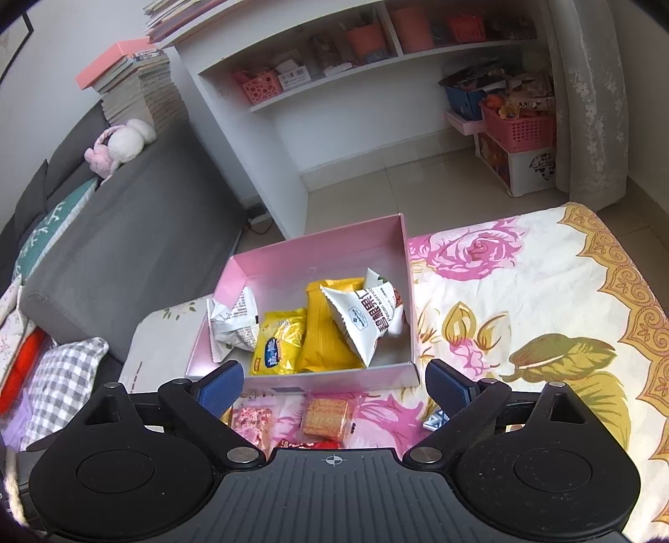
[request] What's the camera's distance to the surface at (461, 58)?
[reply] It's 793 mm away.
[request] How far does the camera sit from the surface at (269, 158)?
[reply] The camera is 889 mm from the surface at (269, 158).
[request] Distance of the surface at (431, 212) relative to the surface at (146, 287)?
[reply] Best guess: 820 mm.
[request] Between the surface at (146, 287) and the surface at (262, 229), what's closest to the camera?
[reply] That would be the surface at (146, 287).
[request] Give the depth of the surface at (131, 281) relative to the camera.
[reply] The depth is 599 mm.
